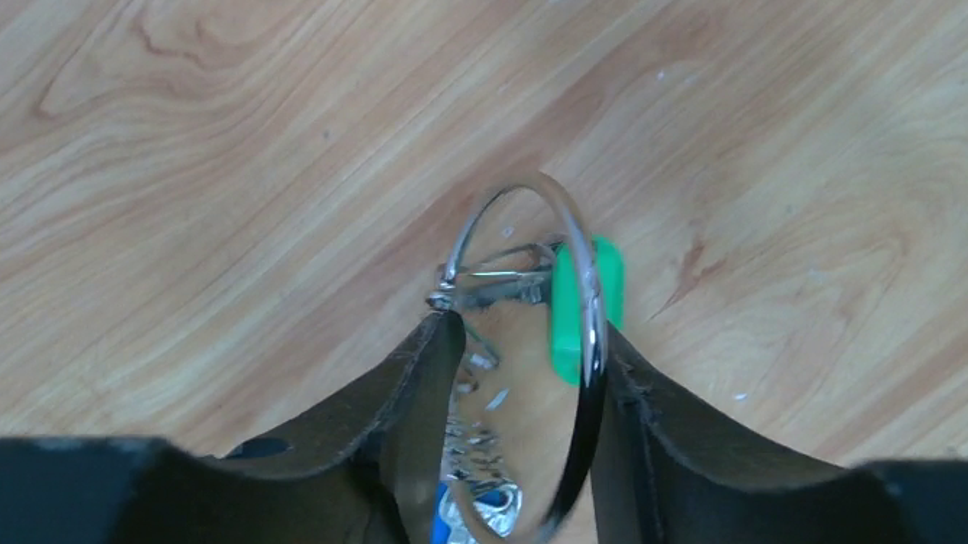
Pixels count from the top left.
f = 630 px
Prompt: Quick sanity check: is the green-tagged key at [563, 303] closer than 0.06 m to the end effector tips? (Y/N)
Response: Y

